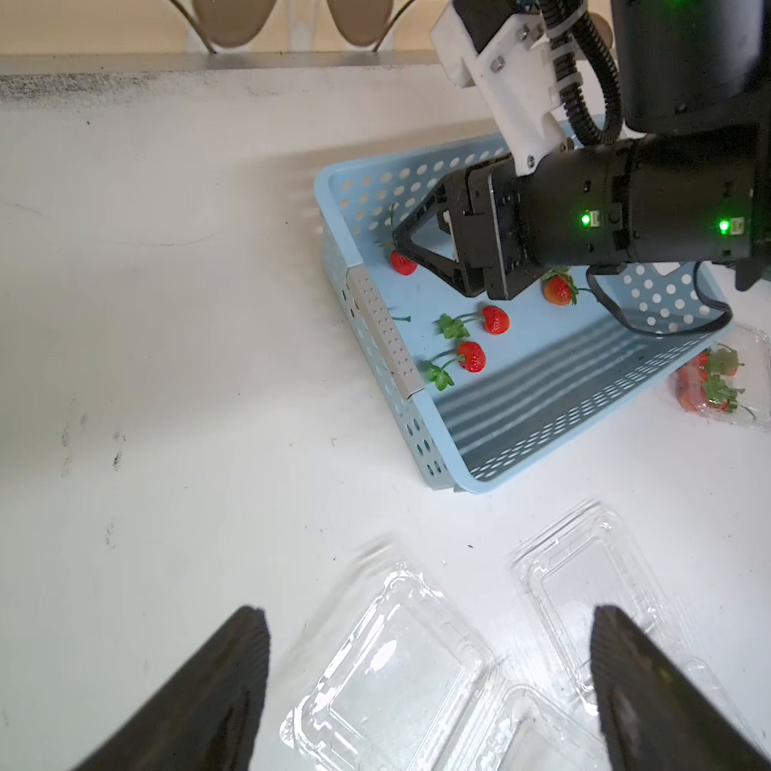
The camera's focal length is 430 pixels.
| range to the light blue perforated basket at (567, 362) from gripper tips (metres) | 0.327 |
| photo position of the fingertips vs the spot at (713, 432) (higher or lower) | lower |
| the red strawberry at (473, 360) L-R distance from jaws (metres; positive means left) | -0.034 |
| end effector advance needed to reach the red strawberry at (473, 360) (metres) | 0.254 |
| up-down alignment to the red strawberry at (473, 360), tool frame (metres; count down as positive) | 0.053 |
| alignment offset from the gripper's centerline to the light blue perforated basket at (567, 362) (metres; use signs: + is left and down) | -0.124, 0.073 |
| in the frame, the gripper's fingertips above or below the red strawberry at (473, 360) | below |
